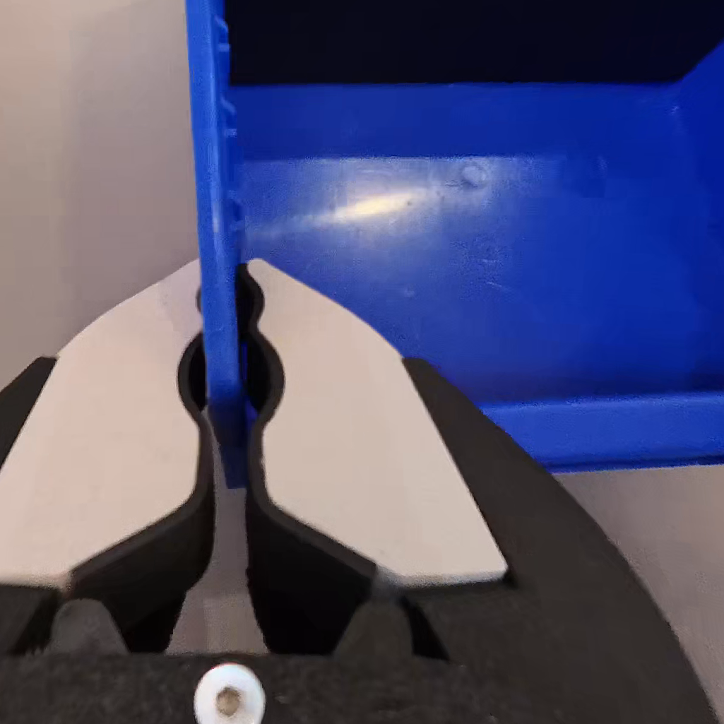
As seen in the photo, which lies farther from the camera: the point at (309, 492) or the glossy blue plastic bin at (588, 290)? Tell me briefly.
Probably the glossy blue plastic bin at (588, 290).

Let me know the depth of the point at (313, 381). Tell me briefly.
Close to 9.1 cm.

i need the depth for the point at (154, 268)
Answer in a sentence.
It's 21.8 cm away.

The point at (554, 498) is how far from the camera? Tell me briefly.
Somewhere near 8.1 cm.

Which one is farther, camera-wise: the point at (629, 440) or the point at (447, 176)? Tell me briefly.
Probably the point at (447, 176).

